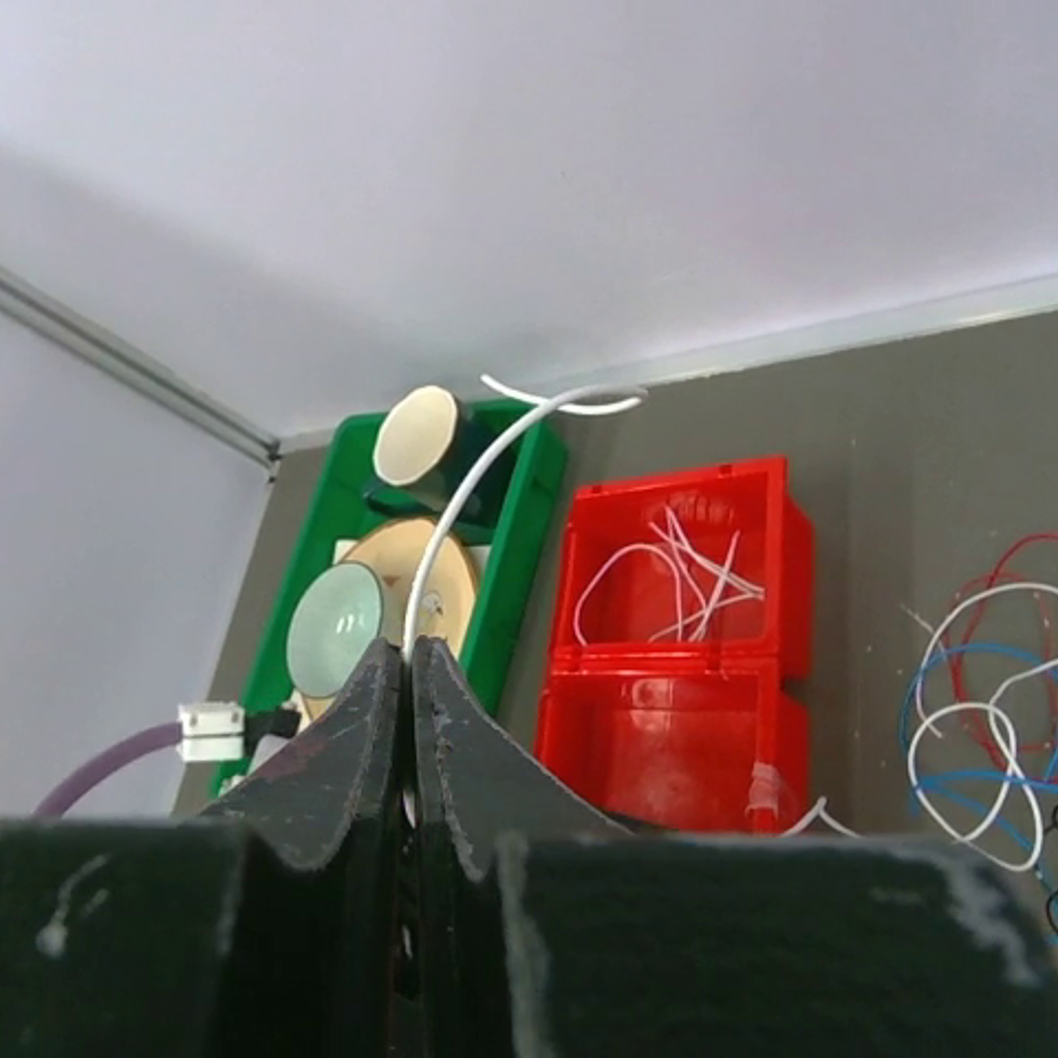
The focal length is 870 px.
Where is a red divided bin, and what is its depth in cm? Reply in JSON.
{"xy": [679, 748], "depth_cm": 54.6}
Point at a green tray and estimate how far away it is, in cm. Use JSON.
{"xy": [336, 516], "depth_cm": 81.5}
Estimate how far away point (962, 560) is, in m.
0.485
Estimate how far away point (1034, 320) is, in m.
0.514
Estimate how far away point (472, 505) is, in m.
0.684
